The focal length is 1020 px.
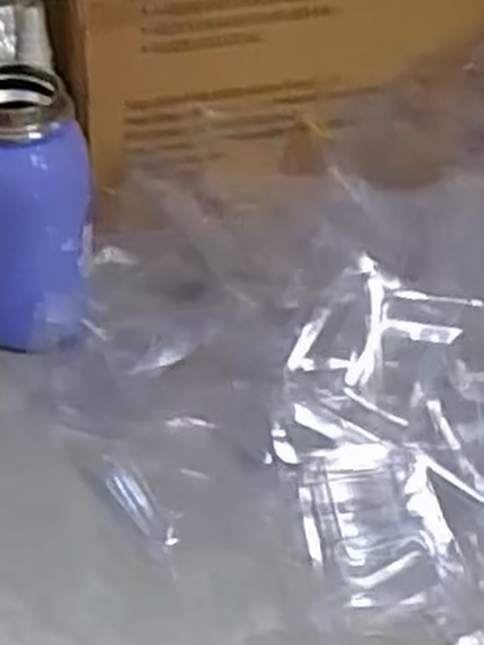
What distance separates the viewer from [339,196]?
2.095 feet

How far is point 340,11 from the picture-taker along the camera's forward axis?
65.5 cm

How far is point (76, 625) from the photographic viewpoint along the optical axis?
44.9 centimetres

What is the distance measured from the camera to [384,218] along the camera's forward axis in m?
0.647

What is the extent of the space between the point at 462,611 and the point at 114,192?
1.086 ft

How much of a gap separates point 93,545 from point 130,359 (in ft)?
0.409

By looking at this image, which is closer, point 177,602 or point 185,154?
point 177,602

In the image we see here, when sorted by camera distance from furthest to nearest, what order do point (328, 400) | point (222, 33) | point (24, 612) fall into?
point (222, 33) > point (328, 400) > point (24, 612)

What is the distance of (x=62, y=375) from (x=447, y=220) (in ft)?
0.834

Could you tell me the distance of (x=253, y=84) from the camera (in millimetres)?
654

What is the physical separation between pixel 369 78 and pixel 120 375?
0.853 feet

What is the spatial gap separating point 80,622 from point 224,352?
17.5 cm

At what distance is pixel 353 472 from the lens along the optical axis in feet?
1.694

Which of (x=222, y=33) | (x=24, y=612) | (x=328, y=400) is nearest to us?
(x=24, y=612)

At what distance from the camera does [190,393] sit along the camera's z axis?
566 millimetres

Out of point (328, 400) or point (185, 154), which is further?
point (185, 154)

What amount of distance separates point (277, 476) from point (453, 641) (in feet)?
0.403

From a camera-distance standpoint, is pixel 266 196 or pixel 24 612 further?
pixel 266 196

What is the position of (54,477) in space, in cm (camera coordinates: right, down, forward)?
(-9.8, 8.1, 52.4)

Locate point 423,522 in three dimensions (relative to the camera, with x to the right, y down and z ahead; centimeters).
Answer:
(8.9, 9.8, 49.5)

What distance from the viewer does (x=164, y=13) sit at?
23.96 inches

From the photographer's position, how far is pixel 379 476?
51.1 cm

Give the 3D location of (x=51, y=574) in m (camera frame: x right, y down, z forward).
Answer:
(-0.090, 0.119, 0.470)
